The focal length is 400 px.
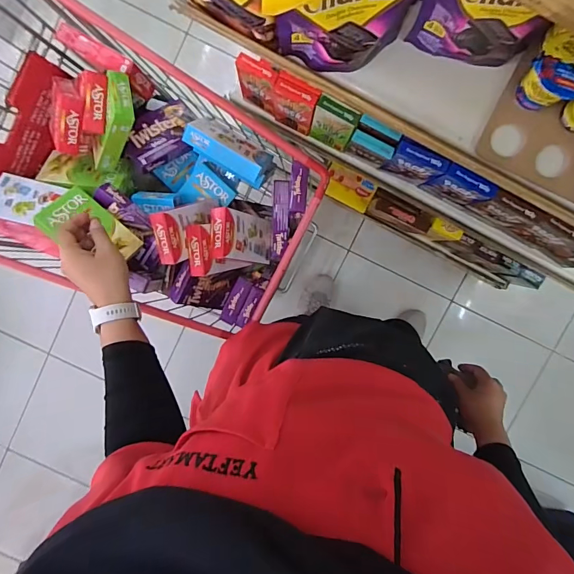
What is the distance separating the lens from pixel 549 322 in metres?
1.317

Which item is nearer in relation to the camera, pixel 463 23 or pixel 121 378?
pixel 463 23

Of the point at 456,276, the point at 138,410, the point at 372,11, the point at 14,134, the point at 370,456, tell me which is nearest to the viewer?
the point at 370,456

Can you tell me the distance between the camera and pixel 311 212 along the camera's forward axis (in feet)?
2.031

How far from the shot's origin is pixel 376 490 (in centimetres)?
26.0

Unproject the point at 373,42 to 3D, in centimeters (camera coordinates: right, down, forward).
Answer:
(9.6, -27.1, 44.0)

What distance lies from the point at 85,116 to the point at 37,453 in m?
1.320

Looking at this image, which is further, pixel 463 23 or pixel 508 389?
pixel 508 389

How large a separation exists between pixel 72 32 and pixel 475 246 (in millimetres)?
981

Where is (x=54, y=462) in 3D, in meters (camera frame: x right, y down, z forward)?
(-0.843, 0.636, 1.437)

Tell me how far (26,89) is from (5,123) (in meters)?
0.065

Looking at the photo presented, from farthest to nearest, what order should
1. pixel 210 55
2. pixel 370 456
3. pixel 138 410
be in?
pixel 210 55 > pixel 138 410 > pixel 370 456

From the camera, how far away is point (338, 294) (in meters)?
1.352

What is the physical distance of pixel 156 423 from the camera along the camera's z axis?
19.60 inches

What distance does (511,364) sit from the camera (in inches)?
52.54

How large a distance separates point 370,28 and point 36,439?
1616mm

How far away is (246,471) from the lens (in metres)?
0.274

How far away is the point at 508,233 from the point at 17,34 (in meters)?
0.928

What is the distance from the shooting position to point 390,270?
4.456ft

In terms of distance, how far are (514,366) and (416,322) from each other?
36.4cm

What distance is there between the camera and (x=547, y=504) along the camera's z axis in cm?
137.0

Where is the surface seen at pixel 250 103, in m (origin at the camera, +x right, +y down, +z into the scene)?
(-0.073, -0.370, 0.801)

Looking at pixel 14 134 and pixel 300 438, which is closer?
pixel 300 438
